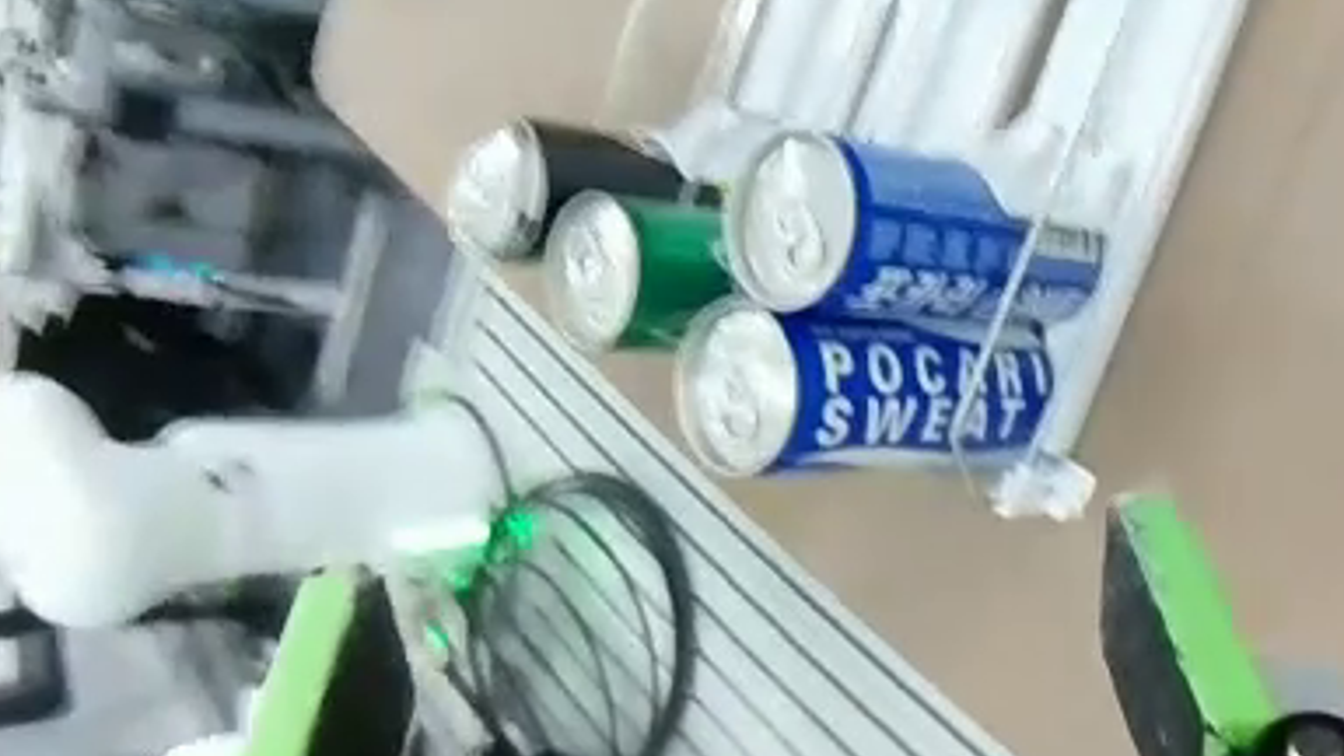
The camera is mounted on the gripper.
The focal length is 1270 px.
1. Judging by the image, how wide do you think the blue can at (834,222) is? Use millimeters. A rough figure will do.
48 millimeters
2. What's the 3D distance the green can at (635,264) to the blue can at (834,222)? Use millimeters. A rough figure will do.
89 millimeters
